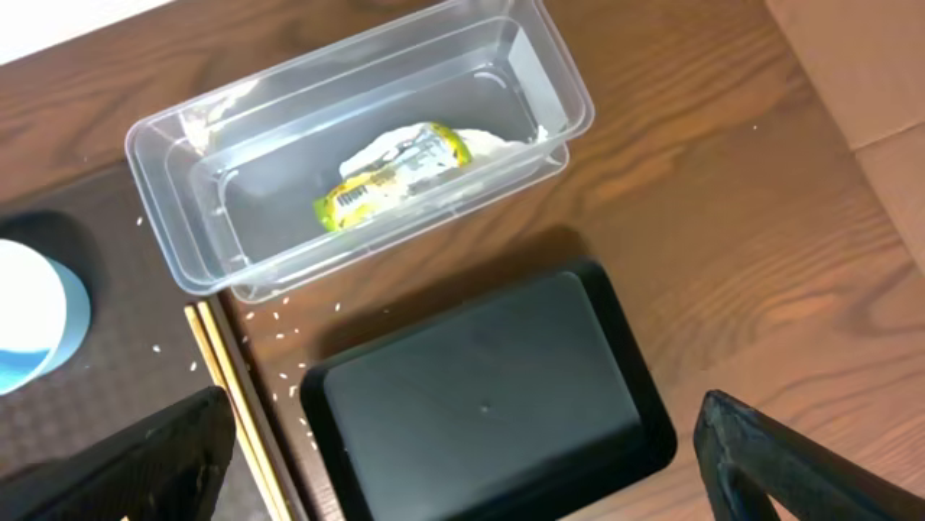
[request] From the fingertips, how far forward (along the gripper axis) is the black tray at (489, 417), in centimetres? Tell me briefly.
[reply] 24.1 centimeters more.
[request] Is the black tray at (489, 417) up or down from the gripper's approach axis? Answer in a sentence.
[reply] Shift down.
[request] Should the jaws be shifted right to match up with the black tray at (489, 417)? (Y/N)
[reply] Y
